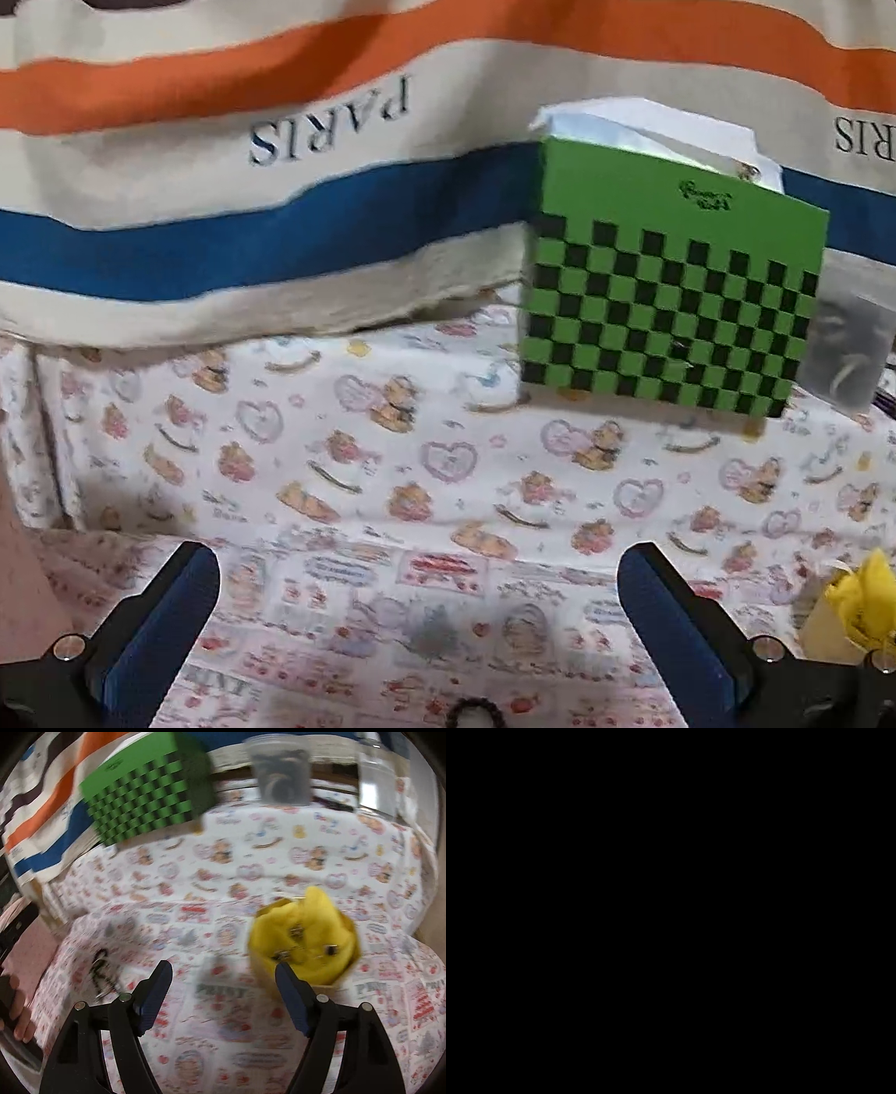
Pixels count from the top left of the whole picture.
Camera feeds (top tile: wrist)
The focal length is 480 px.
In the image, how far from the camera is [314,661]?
21.5cm

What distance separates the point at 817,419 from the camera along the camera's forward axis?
0.878 ft

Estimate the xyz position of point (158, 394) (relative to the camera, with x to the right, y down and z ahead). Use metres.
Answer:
(-0.219, 0.019, 0.316)

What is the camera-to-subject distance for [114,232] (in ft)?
0.92

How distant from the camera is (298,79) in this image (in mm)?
274

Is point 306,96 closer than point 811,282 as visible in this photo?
No

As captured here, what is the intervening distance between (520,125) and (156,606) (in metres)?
0.33

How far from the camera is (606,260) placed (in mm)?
233

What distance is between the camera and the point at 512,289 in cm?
37.3

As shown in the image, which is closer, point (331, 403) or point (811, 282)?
point (811, 282)

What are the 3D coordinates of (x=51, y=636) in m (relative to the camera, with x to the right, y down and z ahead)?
(-0.217, 0.144, 0.161)

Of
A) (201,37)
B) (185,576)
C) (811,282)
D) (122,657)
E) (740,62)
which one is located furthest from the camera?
(740,62)

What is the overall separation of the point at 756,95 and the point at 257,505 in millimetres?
516

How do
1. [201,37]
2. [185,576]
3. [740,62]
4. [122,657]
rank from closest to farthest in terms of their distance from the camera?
1. [122,657]
2. [185,576]
3. [201,37]
4. [740,62]

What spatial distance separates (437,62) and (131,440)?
36.6cm

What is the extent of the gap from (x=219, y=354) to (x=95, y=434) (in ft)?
0.54

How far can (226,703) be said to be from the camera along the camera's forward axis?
175 mm

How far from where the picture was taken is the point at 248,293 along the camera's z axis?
0.28 m

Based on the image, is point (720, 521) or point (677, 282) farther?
point (720, 521)

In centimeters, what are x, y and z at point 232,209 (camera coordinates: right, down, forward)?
(-14.4, -10.8, 29.1)

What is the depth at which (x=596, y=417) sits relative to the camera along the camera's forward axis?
28.4cm

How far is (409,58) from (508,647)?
36.3cm

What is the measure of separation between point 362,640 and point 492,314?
0.25 meters
